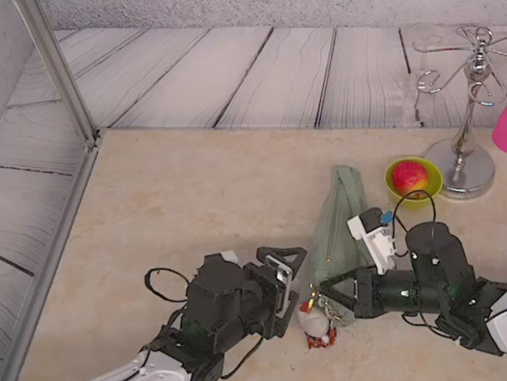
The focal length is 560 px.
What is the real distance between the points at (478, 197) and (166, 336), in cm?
67.1
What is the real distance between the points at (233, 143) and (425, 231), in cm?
61.9
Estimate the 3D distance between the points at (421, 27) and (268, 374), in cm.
66.6
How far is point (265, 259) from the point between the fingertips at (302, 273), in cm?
10.0
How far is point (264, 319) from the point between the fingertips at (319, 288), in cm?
10.1
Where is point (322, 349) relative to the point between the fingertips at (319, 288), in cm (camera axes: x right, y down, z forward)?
0.4, 11.4, 7.5
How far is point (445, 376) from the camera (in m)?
0.885
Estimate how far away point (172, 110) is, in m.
1.236
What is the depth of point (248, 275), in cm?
78.7
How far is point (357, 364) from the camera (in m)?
0.901
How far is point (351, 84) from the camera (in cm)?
118.0
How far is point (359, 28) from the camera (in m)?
1.081
